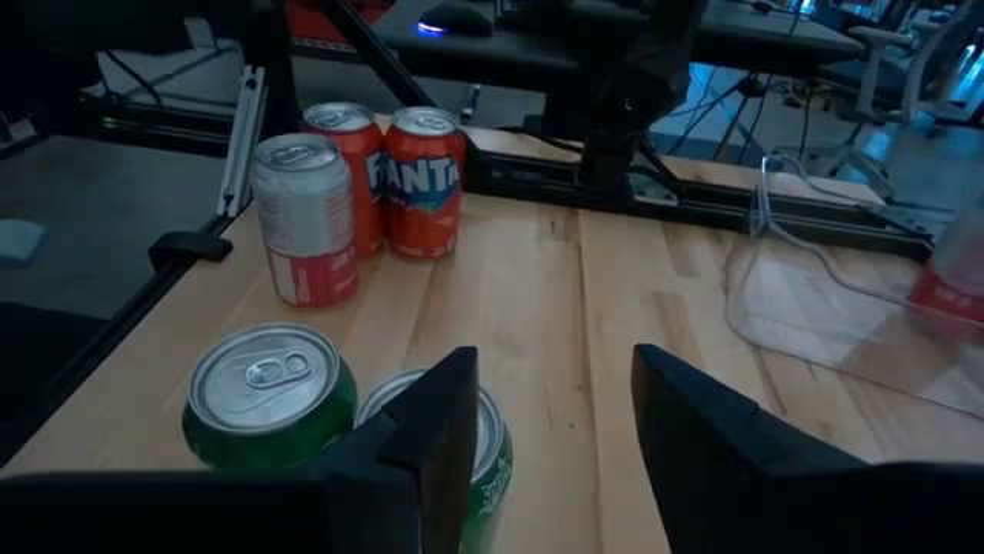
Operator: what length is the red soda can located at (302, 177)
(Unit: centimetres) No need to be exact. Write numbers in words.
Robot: thirteen centimetres
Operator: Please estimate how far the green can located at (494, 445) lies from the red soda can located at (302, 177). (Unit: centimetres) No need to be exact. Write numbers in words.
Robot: twenty-three centimetres
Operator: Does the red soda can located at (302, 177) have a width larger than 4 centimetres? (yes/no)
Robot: yes
